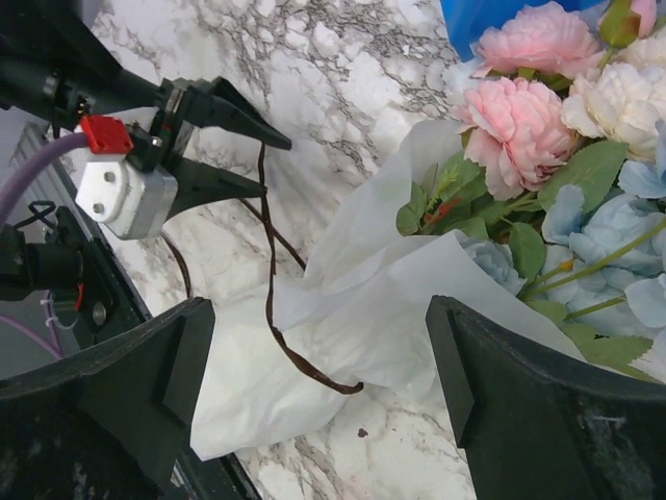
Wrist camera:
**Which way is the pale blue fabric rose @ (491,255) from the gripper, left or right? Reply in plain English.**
I'm going with right.

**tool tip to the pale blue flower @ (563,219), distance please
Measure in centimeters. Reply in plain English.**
About 13.6 cm from the pale blue flower @ (563,219).

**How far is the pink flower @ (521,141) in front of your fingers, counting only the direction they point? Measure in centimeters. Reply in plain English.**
Roughly 10.8 cm.

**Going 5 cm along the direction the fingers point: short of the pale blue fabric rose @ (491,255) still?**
Yep

